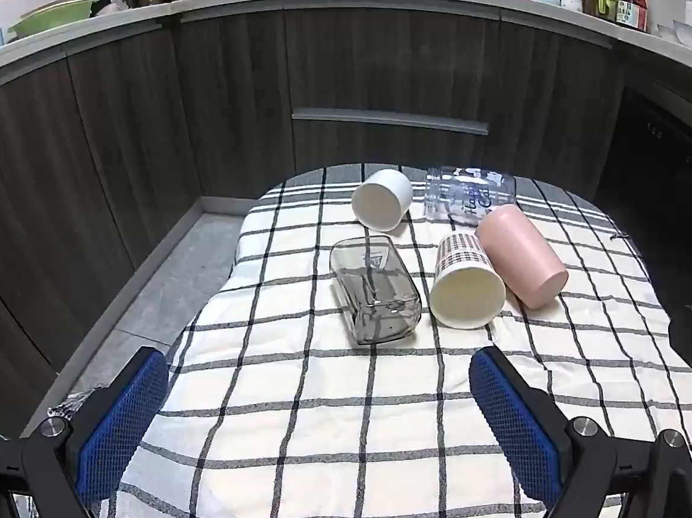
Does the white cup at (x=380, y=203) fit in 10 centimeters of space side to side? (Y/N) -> Y
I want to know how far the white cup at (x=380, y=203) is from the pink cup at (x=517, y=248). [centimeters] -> 17.6 centimeters
